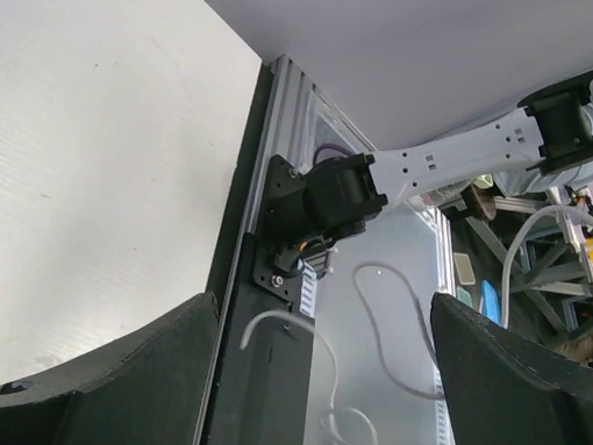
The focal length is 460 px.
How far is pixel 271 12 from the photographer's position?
0.690 meters

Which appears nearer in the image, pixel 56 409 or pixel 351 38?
pixel 56 409

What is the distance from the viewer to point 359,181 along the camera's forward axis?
488 millimetres

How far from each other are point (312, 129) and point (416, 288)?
0.352 meters

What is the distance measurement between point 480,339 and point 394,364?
2.077ft

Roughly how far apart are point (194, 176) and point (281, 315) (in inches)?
7.33

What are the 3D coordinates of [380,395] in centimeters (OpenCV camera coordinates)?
(12.2, 25.1, 64.1)

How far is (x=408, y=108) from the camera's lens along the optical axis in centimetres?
80.7

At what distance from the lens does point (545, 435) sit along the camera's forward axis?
0.067 meters

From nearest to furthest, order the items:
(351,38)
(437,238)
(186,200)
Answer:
(186,200) → (351,38) → (437,238)

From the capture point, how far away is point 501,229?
3.639 meters

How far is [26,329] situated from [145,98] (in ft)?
0.870

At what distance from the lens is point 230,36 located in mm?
651

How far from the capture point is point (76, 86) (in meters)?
0.436

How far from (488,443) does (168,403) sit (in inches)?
2.85

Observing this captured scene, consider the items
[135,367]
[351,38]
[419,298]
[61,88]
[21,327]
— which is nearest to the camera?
[135,367]

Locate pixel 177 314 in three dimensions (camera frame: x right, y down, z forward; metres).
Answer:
(-0.031, 0.024, 0.122)

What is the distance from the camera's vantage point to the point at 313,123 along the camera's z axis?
0.742 meters

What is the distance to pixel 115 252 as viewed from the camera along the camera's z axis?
40.9cm

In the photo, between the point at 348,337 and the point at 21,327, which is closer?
the point at 21,327

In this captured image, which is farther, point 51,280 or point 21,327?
point 51,280

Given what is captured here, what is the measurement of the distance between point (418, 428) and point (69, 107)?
639 millimetres

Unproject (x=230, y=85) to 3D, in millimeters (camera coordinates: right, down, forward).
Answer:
(-85, -179, 615)
